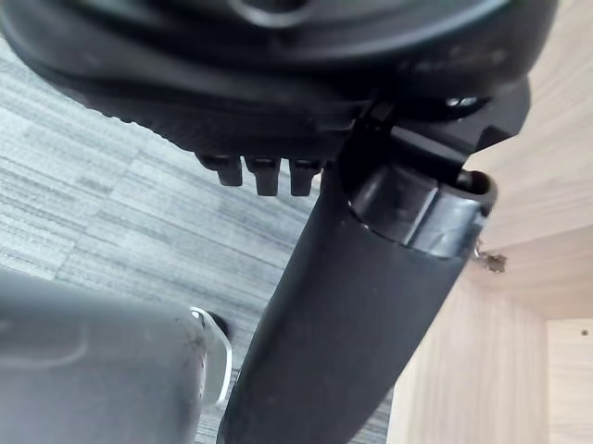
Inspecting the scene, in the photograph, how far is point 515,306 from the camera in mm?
619

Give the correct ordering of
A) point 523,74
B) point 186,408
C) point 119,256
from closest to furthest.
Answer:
point 523,74 < point 186,408 < point 119,256

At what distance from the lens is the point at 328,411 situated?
0.203 feet

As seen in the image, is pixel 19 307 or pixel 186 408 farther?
pixel 186 408

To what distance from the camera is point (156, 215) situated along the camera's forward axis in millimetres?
473

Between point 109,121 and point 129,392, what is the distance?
0.56 m

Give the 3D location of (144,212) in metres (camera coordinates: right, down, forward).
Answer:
(-0.275, -0.040, 0.467)

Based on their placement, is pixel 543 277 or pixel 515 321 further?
pixel 515 321

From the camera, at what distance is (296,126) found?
0.07 metres

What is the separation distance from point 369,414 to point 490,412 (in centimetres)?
64.2

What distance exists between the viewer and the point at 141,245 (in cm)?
45.2

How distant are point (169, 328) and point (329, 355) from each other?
3.45 inches

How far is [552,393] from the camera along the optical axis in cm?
58.4

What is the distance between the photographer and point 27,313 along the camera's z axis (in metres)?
0.07

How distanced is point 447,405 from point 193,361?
54.3 cm

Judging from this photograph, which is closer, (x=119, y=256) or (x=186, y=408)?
(x=186, y=408)

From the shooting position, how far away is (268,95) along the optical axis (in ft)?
0.16

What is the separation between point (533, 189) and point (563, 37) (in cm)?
17.8

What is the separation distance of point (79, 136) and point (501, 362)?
0.89m

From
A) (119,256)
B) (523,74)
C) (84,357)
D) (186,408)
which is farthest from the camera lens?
(119,256)

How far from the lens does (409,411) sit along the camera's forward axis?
1.591 feet

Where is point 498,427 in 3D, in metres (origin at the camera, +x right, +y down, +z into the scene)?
(0.361, 0.365, 0.522)

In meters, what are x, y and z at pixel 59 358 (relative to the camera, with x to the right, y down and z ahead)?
(-0.061, 0.030, 0.068)
